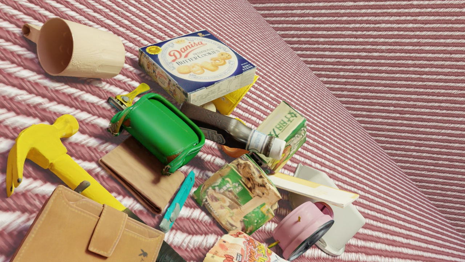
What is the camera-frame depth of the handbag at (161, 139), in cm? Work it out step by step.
Opposite edges: (127, 107), (192, 159)
Real size across the view: about 13.1 cm
Apparent size = sqrt((192 - 127)^2 + (159 - 107)^2) = 83 px
Focal length: about 330 px
Distance from the camera = focal length * real size / apparent size = 330 * 13.1 / 83 = 52.1 cm
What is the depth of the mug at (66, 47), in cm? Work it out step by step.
Opposite edges: (23, 36), (122, 42)
Real size across the view: about 16.0 cm
Apparent size = sqrt((122 - 23)^2 + (42 - 36)^2) = 99 px
Distance from the camera = focal length * real size / apparent size = 330 * 16.0 / 99 = 53.3 cm
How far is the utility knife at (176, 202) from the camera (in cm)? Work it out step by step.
Opposite edges: (193, 171), (163, 232)
Real size across the view: about 10.6 cm
Apparent size = sqrt((193 - 163)^2 + (232 - 171)^2) = 68 px
Distance from the camera = focal length * real size / apparent size = 330 * 10.6 / 68 = 51.4 cm
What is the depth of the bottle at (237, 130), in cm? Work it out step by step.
Opposite edges: (179, 109), (284, 147)
Real size across the view: about 19.8 cm
Apparent size = sqrt((284 - 179)^2 + (147 - 109)^2) = 112 px
Distance from the camera = focal length * real size / apparent size = 330 * 19.8 / 112 = 58.3 cm
